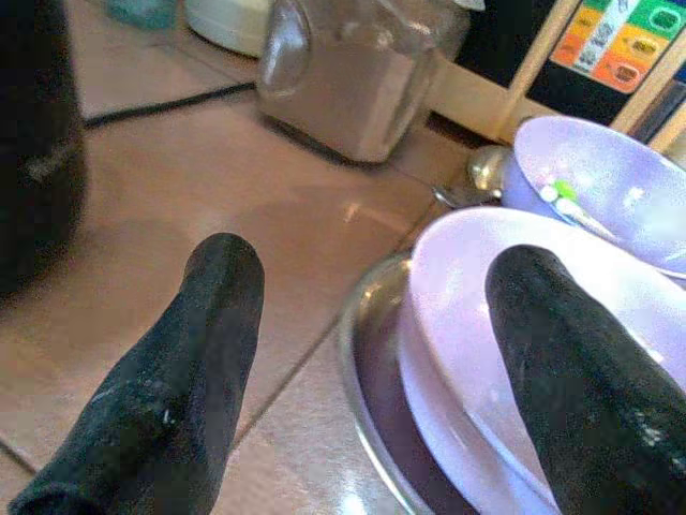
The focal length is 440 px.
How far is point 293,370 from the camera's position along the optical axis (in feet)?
0.600

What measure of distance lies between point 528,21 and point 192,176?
0.917 feet

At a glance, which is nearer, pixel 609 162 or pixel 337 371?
pixel 337 371

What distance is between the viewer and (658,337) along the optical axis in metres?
0.179

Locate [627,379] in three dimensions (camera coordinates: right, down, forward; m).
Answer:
(0.041, 0.018, 0.062)

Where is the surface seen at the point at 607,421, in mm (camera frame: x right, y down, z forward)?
(38, 24, 62)

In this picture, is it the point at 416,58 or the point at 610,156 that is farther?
the point at 610,156

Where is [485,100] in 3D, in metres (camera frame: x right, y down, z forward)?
(0.122, -0.135, 0.369)

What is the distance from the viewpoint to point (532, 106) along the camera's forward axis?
357 mm

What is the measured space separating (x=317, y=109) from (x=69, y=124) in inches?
6.58

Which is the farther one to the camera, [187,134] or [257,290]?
[187,134]

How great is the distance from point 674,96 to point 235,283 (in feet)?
1.234

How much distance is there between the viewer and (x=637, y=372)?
0.062 meters

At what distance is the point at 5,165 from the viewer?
0.437 ft

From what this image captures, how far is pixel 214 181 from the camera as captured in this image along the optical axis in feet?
0.851

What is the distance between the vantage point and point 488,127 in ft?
1.237

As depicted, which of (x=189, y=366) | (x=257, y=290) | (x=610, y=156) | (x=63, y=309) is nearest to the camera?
(x=189, y=366)

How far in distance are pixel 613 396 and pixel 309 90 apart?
0.270 m

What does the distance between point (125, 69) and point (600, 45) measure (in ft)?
1.179

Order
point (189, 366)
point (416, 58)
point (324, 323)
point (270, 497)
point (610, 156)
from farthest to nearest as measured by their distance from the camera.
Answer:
point (610, 156)
point (416, 58)
point (324, 323)
point (270, 497)
point (189, 366)

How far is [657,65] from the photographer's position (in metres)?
0.312

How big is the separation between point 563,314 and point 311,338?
5.34 inches

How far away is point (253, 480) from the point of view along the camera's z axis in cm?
14.8
